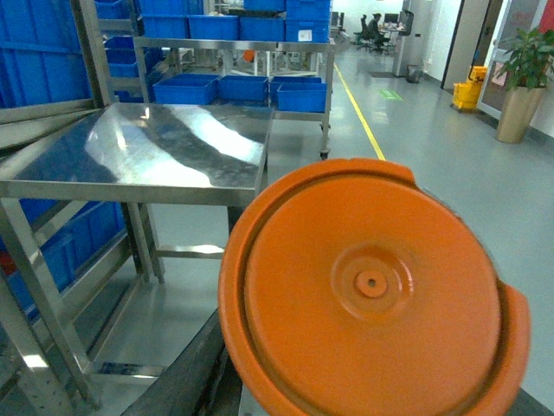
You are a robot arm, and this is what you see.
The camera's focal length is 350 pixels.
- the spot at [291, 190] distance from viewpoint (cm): 7
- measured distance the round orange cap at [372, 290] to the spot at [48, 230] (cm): 91
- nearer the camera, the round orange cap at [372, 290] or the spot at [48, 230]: round orange cap at [372, 290]
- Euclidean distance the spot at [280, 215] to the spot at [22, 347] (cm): 99
